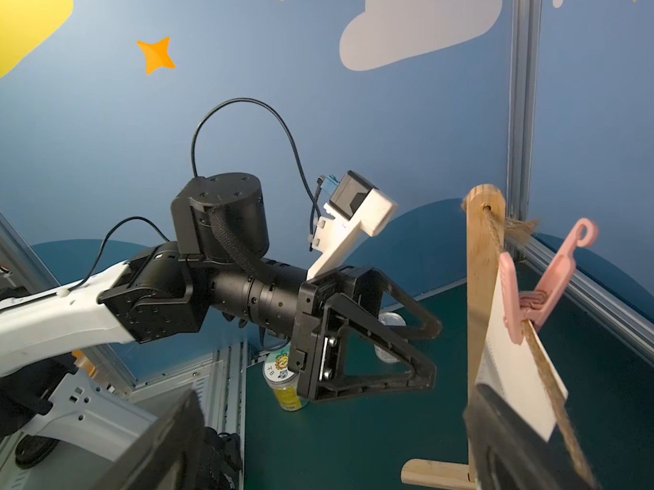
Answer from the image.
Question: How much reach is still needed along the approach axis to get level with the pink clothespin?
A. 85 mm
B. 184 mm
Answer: A

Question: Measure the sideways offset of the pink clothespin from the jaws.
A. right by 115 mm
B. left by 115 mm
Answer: A

